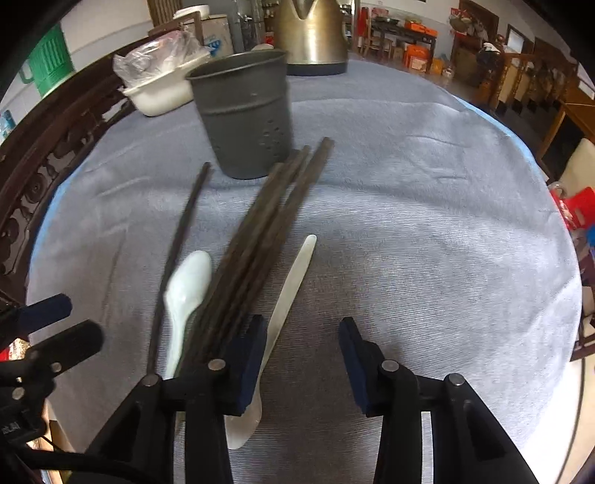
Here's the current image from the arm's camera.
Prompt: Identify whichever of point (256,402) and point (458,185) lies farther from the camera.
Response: point (458,185)

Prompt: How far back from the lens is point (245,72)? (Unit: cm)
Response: 10.2

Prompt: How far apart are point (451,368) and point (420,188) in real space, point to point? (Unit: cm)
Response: 14.3

